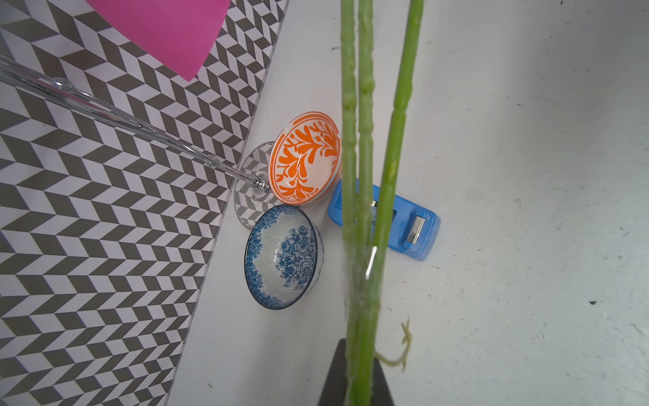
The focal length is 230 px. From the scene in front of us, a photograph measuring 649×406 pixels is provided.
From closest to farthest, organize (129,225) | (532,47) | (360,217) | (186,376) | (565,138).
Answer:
(360,217), (565,138), (532,47), (129,225), (186,376)

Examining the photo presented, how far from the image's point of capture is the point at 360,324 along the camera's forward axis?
2.50 inches

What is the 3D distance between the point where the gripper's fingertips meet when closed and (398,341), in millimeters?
178

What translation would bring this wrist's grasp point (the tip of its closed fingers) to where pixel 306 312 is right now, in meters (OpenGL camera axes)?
(-0.053, -0.070, -0.212)

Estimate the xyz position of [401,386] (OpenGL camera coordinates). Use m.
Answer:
(0.059, -0.164, -0.237)

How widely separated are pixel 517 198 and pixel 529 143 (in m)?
0.052

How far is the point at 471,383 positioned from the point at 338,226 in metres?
0.206

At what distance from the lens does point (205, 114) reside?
41.2 centimetres

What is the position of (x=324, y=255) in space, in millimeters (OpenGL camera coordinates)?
(-27, -48, -309)

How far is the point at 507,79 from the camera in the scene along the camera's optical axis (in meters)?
0.240

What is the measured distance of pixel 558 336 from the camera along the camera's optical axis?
0.618 ft

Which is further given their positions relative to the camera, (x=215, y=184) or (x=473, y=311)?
(x=215, y=184)

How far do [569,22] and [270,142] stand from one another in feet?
1.257

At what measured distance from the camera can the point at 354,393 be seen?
0.217ft

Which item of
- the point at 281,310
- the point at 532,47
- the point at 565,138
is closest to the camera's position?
the point at 565,138

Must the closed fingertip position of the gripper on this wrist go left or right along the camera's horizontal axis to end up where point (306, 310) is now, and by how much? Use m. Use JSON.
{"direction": "left", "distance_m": 0.053}

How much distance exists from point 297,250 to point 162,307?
0.309 m

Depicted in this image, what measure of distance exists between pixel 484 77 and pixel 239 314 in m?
0.454

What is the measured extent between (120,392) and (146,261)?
0.216m

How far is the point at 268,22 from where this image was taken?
0.466 m

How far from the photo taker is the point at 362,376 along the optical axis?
6.8cm

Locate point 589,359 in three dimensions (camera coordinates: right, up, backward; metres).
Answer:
(0.192, -0.104, -0.177)

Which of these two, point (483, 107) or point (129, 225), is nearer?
point (483, 107)

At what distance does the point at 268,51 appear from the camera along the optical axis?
0.477m

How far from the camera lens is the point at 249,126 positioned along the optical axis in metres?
0.476

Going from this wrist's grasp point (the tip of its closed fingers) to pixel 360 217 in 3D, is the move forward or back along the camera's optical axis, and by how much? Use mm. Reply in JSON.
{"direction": "back", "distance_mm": 31}

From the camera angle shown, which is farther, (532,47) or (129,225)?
(129,225)
